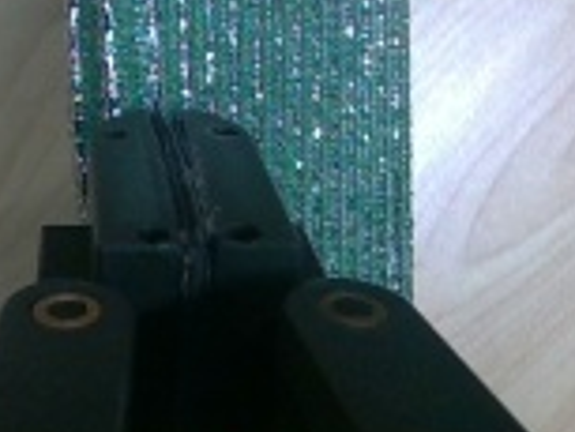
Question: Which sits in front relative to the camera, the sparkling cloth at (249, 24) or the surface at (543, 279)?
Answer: sparkling cloth at (249, 24)

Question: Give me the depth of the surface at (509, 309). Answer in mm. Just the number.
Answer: 234

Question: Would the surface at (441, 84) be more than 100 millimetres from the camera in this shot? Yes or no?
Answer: yes

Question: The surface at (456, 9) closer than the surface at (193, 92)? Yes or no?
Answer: no

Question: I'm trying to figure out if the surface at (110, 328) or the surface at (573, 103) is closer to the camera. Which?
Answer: surface at (110, 328)

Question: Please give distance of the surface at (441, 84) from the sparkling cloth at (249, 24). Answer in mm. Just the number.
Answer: 83

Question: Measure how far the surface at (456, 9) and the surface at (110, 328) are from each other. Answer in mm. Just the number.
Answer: 175

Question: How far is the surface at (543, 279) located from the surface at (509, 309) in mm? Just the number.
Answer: 12

